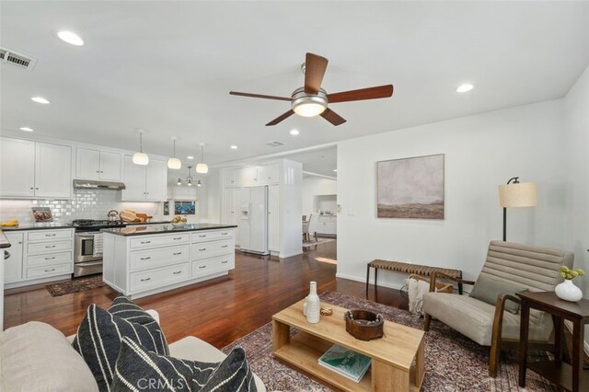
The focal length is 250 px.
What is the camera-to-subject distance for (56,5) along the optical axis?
5.08ft

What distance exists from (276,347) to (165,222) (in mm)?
4706

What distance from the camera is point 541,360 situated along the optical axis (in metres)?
2.10

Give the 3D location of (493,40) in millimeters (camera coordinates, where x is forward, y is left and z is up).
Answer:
(1845, -1467, 1148)

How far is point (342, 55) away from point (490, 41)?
3.56 feet

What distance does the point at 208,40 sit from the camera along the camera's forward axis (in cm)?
186

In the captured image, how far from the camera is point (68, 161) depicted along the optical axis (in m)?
4.69

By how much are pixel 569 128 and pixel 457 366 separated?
9.01 ft

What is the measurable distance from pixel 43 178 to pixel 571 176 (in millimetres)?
7564

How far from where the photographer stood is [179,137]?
4.43m

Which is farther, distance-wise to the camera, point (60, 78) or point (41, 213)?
point (41, 213)

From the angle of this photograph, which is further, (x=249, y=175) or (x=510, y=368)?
(x=249, y=175)

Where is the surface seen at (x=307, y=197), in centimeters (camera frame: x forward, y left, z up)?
(1084, -58, -6)

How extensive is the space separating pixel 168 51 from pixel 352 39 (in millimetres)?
1433

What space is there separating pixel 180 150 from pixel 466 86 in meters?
5.13

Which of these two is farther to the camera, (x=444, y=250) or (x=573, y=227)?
(x=444, y=250)

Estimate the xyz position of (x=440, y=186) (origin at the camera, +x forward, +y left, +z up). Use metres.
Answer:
(3.59, -2.09, 0.14)

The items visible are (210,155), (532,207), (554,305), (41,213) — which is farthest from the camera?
(210,155)

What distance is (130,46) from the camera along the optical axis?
75.6 inches

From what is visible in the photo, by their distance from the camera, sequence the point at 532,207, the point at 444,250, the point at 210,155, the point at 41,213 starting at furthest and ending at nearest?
the point at 210,155, the point at 41,213, the point at 444,250, the point at 532,207

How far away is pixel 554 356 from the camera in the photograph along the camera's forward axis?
197cm

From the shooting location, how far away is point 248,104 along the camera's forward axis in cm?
298

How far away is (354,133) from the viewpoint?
4164 millimetres
